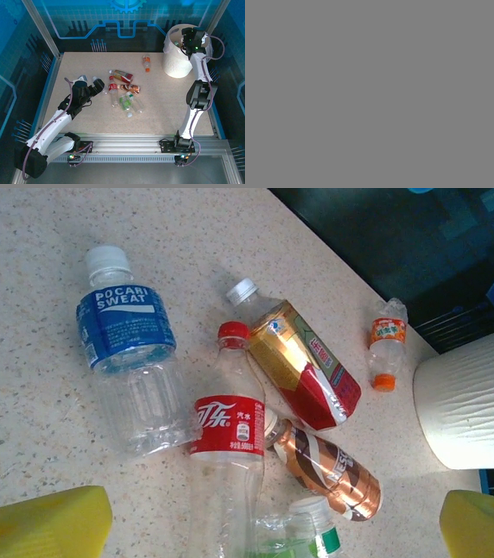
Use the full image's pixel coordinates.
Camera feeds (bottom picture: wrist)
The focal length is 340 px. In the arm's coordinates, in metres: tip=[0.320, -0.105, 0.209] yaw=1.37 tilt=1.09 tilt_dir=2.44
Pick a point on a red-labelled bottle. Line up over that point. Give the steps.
Red-labelled bottle: at (229, 426)
Where the gripper would land: (81, 517)
Offset right in the picture ~ 0.077 m
Offset up in the picture ~ 0.069 m
Picture right, in the arm's axes = (cos(yaw), sin(yaw)) = (cos(1.37), sin(1.37)) = (0.199, 0.980)
Picture up, in the arm's axes = (-sin(yaw), cos(yaw)) = (-0.980, 0.199)
Move = offset right * picture right + offset up * picture up = 0.077 * (0.199, 0.980) + 0.069 * (-0.980, 0.199) = (-0.052, 0.089) m
Goal = tip + move = (0.320, -0.105) + (-0.052, 0.089) = (0.268, -0.016) m
Distance to move = sqrt((-0.052)**2 + 0.089**2) = 0.103 m
Already lined up (within 0.02 m)? 0.103 >= 0.02, so no
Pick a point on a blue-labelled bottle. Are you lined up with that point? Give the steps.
Blue-labelled bottle: at (128, 331)
Where the gripper would land: (81, 517)
Offset right in the picture ~ -0.011 m (as if seen from straight overhead; perspective puts the point's pixel right of the landing spot)
Offset up in the picture ~ 0.115 m
Picture right, in the arm's axes = (cos(yaw), sin(yaw)) = (cos(1.37), sin(1.37)) = (0.199, 0.980)
Picture up, in the arm's axes = (-sin(yaw), cos(yaw)) = (-0.980, 0.199)
Move = offset right * picture right + offset up * picture up = -0.011 * (0.199, 0.980) + 0.115 * (-0.980, 0.199) = (-0.115, 0.012) m
Goal = tip + move = (0.320, -0.105) + (-0.115, 0.012) = (0.205, -0.093) m
Distance to move = sqrt((-0.115)**2 + 0.012**2) = 0.116 m
Lined up (within 0.02 m)? 0.116 >= 0.02, so no
